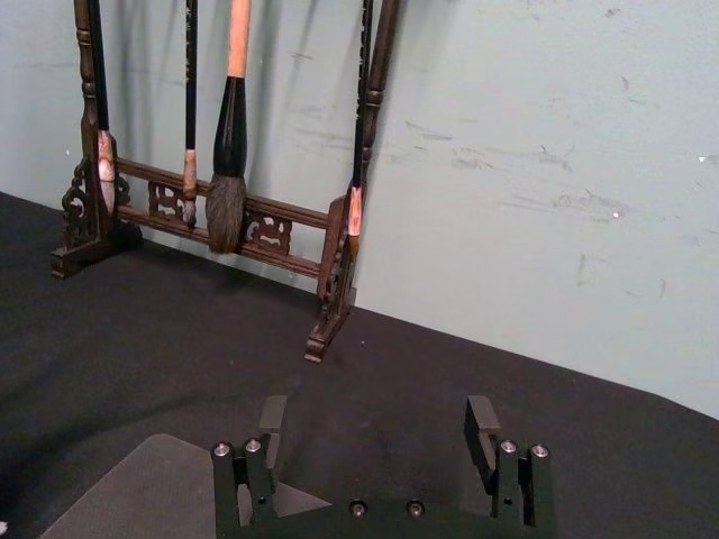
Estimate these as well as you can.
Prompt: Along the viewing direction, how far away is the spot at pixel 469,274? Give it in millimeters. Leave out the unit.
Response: 393

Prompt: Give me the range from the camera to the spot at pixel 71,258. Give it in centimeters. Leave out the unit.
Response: 40.3

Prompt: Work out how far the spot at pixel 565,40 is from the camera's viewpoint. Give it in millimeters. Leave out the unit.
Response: 306

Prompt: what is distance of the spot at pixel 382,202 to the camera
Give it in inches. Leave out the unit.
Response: 15.5

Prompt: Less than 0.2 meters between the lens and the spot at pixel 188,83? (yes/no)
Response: No.

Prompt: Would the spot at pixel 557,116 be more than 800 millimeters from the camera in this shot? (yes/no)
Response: No.

